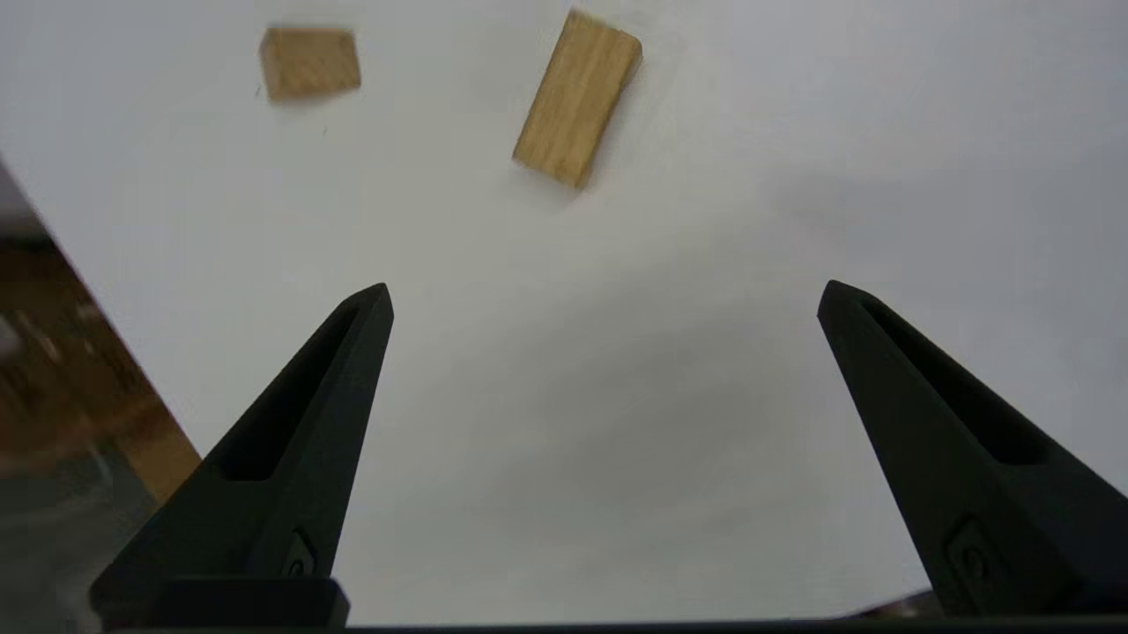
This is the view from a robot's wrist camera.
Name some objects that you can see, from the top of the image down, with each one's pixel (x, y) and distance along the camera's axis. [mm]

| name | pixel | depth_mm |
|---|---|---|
| wooden block | [591, 62] | 212 |
| wooden block | [297, 62] | 242 |

